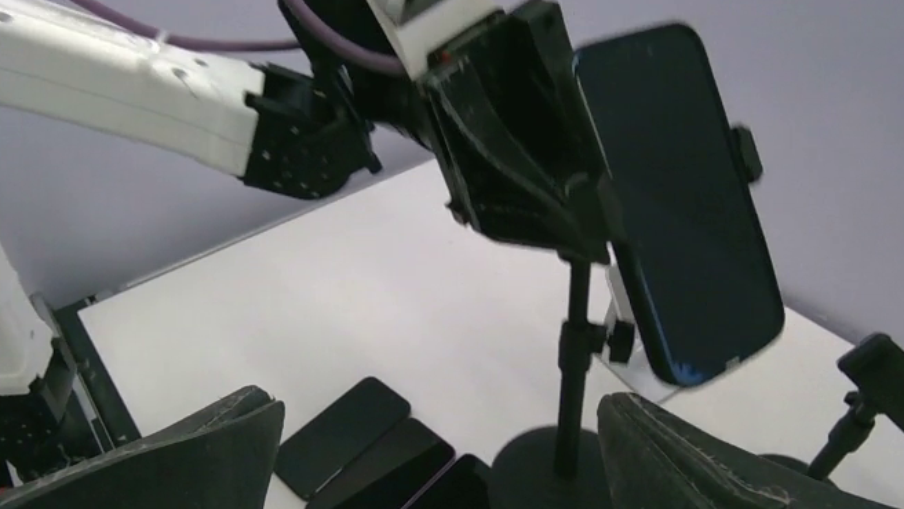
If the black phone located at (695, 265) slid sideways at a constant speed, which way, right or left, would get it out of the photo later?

left

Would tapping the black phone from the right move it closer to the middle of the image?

yes

